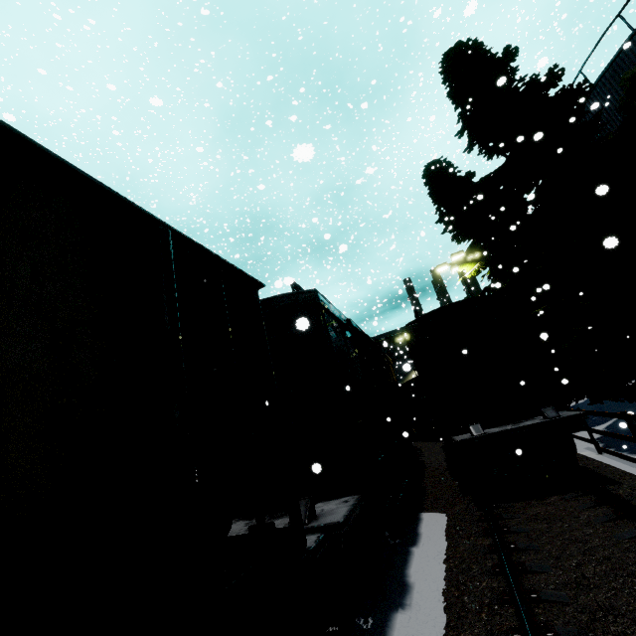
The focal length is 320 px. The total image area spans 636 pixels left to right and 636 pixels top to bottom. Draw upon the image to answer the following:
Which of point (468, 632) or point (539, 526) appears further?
point (539, 526)

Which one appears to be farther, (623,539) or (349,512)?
(623,539)

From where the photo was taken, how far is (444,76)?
1450 centimetres

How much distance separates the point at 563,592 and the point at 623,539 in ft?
5.45

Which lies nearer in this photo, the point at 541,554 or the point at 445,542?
the point at 541,554

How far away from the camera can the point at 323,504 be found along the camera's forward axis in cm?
475

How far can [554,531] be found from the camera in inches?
213

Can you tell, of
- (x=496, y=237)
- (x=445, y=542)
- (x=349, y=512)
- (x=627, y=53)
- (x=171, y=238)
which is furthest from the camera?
(x=496, y=237)

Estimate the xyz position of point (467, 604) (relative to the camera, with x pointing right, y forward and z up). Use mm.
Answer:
(1947, 4141, -3733)

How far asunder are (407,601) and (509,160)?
13.9 m

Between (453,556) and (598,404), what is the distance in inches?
587

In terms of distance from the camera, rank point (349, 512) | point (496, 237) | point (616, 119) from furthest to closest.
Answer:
point (496, 237) > point (616, 119) > point (349, 512)

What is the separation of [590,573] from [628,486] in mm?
3743

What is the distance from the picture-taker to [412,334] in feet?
32.5

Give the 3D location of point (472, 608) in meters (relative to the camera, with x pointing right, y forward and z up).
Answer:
(1.96, 4.02, -3.68)

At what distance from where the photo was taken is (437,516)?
7.63 metres

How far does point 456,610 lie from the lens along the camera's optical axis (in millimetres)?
4117

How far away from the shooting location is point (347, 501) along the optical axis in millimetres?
4559

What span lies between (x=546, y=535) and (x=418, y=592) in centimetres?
247

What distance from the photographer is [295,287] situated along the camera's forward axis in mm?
6340

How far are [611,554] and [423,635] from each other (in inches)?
114

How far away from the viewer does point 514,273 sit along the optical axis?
1633cm

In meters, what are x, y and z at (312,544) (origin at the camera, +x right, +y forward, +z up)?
(-0.05, 3.19, -2.27)
